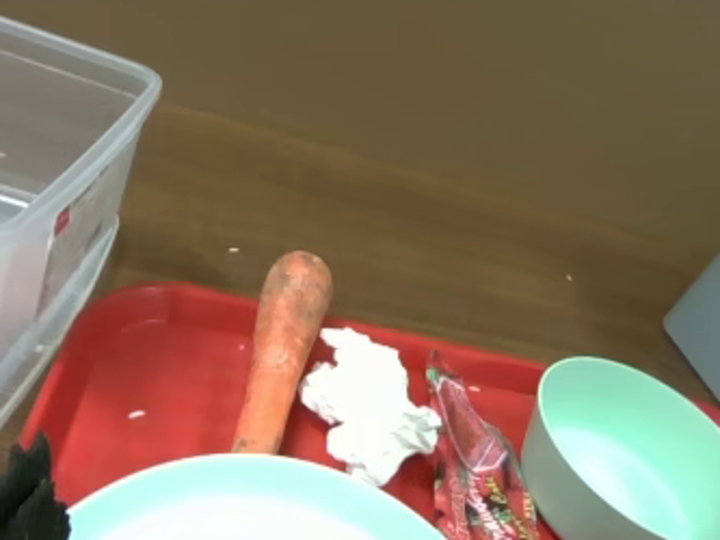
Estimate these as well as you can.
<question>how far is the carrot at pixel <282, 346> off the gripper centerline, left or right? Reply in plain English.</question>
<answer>The side-to-side move that centers the gripper on the carrot at pixel <282, 346> is 5 cm to the left.</answer>
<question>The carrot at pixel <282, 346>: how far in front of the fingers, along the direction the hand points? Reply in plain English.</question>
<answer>The axial distance from the jaws to the carrot at pixel <282, 346> is 20 cm.</answer>
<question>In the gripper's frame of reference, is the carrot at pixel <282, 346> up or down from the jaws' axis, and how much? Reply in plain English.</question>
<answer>The gripper's vertical error to the carrot at pixel <282, 346>, expressed in its own frame, is 11 cm down.</answer>
